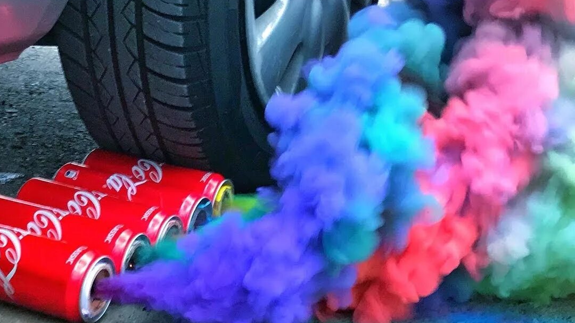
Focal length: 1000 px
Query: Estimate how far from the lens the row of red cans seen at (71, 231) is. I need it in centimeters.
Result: ~80.7 centimeters.
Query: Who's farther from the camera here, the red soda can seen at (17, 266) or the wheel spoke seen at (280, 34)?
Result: The wheel spoke.
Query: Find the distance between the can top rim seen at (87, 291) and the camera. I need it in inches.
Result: ~28.8 inches.
